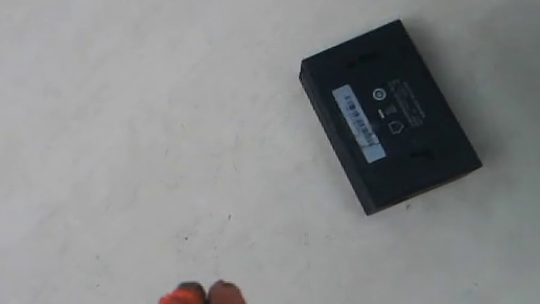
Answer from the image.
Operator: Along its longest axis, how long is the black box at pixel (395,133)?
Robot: 8cm
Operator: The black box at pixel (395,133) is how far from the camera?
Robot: 24cm
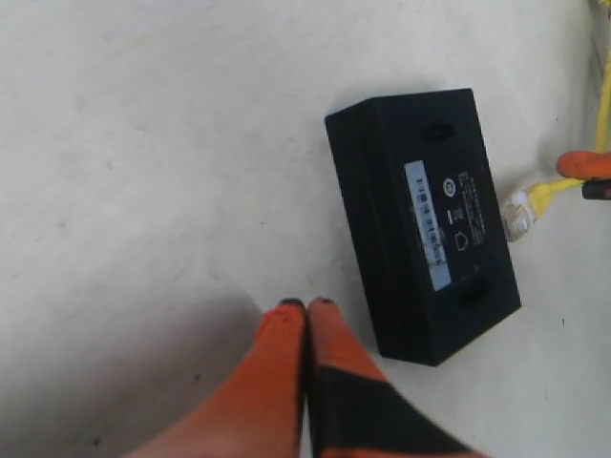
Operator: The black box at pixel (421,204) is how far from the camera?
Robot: 14cm
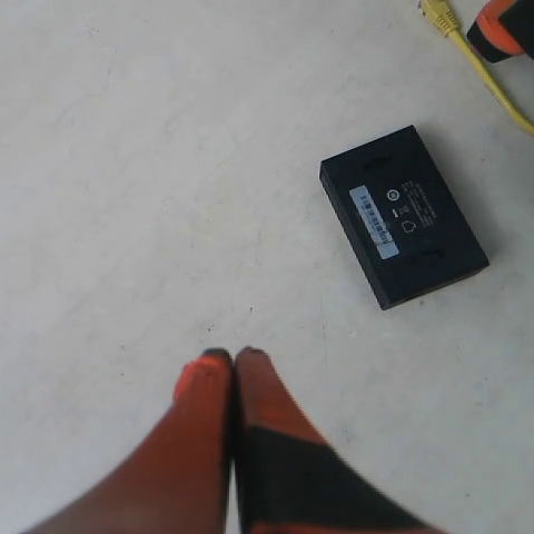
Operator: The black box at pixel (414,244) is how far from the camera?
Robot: 27cm
